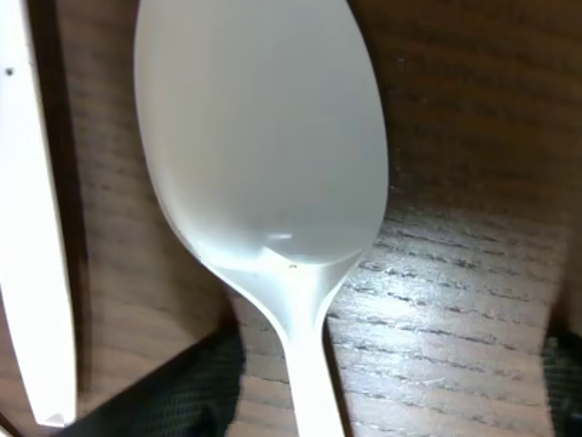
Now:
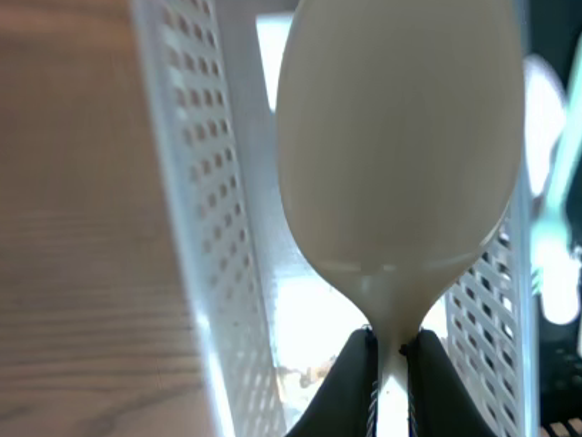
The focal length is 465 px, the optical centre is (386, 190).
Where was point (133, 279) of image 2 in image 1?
[536, 260]
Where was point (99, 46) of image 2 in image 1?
out of view
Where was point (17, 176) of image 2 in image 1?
out of view
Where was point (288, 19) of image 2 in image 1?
out of view
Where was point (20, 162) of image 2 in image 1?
out of view
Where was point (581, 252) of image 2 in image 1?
out of view
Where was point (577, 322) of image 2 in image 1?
out of view
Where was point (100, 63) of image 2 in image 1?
out of view
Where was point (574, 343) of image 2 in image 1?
out of view
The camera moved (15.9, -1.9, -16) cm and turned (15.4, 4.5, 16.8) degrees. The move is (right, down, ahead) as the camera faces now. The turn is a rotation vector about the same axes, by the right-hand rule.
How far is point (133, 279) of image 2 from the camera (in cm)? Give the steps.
Match in image 1: (536, 260)
Lens distortion: small
With the camera's turn undone = (536, 260) rotated by (-15.4, -4.5, -16.8) degrees = (538, 346)
Disparity in x = 538 - 133 = 405 px
Pixels from centre = 538 - 386 = 152 px
Depth = (focal length × move right - pixels from centre × move ahead) / disparity = (465 × 15.9 - 152 × (-16)) / 405 = (7393.5 - (-2432)) / 405 = 9825.5 / 405 = 24.3 cm
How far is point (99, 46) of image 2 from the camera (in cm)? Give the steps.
Match in image 1: out of view, so can't triangulate
Depth by eye ≈ 21.8 cm
